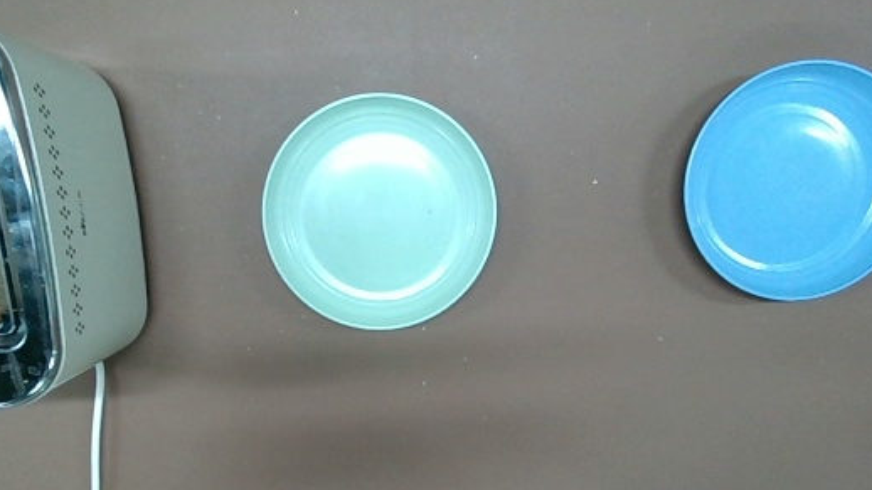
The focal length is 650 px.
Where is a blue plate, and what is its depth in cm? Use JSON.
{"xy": [793, 194], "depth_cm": 56.3}
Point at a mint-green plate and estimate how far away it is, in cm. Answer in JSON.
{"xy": [377, 189], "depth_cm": 56.9}
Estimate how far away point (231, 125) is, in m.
0.568
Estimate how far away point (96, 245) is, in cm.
48.1
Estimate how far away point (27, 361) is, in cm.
42.4
